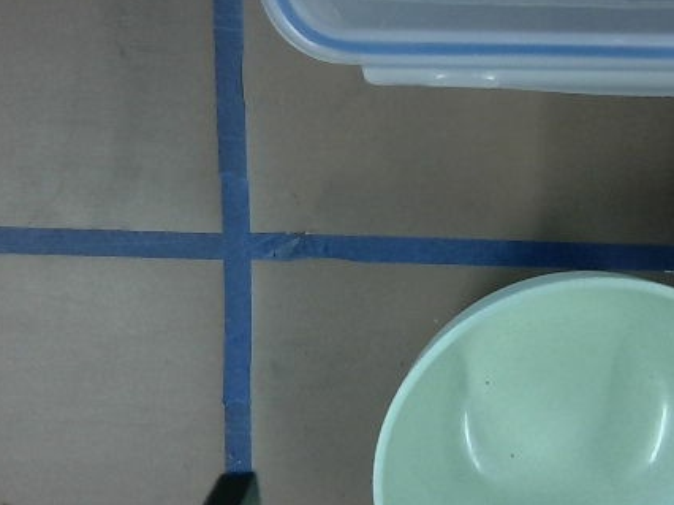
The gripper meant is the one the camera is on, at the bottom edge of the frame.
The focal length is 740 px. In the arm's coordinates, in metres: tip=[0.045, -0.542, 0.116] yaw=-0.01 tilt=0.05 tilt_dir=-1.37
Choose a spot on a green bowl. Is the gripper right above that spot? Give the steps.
Green bowl: at (556, 428)
Where the gripper would land: (452, 320)
Error right in the picture ≈ 0.039 m
Error up in the picture ≈ -0.044 m
Picture right, in the arm's axes = (cos(yaw), sin(yaw)) = (cos(-0.01), sin(-0.01)) = (1.000, -0.010)
Picture up, in the arm's axes = (-sin(yaw), cos(yaw)) = (0.010, 1.000)
Move = error right * picture right + error up * picture up = 0.039 * (1.000, -0.010) + (-0.044) * (0.010, 1.000) = (0.039, -0.044) m
Goal = tip + move = (0.045, -0.542) + (0.039, -0.044) = (0.084, -0.586) m
Distance to move = sqrt(0.039^2 + (-0.044)^2) = 0.059 m
Lined up (within 0.02 m)? 0.059 >= 0.02, so no
